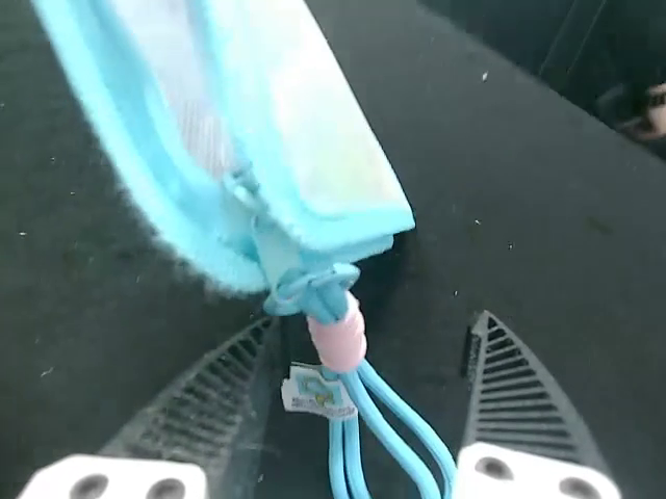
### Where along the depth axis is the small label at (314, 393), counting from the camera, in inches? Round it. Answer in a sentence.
The range from the camera to the small label at (314, 393) is 5 inches.

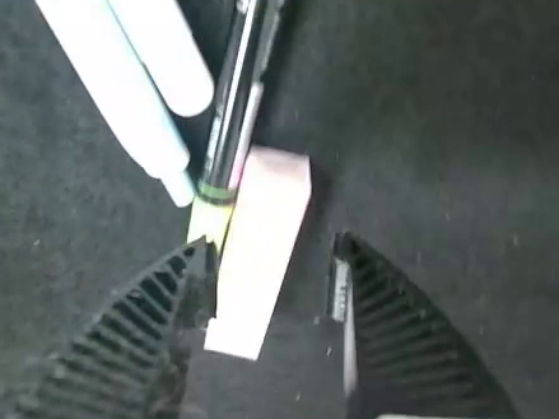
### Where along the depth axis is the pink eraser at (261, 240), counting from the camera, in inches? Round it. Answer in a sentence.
The range from the camera to the pink eraser at (261, 240) is 6 inches.

